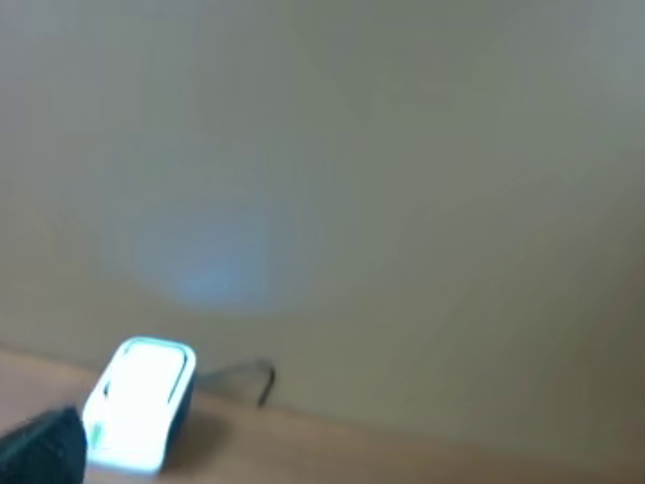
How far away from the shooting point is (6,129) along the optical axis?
27.89 inches

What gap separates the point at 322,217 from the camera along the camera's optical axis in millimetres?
674

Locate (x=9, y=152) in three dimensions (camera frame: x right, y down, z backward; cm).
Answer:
(-36.8, -10.6, -71.7)

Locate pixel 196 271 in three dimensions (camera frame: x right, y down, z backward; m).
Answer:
(-0.151, 0.036, -0.724)

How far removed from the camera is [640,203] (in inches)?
23.90

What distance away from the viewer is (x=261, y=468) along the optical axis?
64.9 cm

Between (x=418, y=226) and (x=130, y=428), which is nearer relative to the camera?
(x=130, y=428)

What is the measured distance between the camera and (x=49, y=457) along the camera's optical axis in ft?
0.289

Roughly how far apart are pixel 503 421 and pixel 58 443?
70.6 cm

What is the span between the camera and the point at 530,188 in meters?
0.623

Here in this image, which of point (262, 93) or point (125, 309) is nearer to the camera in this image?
point (262, 93)

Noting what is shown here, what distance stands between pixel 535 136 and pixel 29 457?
60.3cm

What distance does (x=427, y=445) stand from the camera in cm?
72.8

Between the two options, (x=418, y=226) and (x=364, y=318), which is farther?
(x=364, y=318)

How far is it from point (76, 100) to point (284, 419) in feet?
1.478

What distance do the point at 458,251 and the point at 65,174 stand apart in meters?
0.469

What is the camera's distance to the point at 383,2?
0.589m
